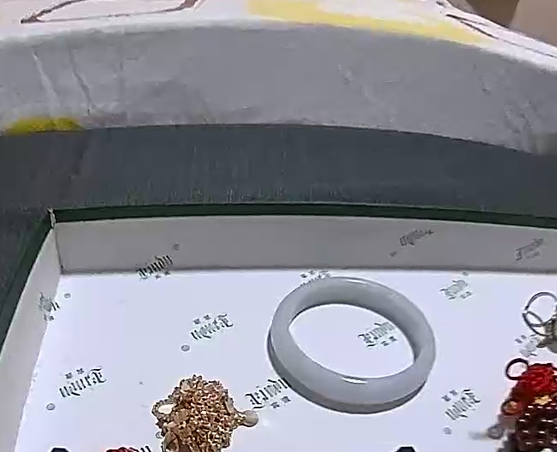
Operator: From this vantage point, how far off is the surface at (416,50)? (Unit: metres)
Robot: Around 0.477 metres
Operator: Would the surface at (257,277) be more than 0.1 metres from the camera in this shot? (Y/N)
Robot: Y
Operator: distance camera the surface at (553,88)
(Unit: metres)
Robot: Around 0.492 metres
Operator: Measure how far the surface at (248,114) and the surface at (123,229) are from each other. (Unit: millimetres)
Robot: Around 272 millimetres
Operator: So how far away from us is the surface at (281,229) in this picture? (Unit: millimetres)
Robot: Around 247 millimetres
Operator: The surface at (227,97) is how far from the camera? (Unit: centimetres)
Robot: Around 47.8 centimetres
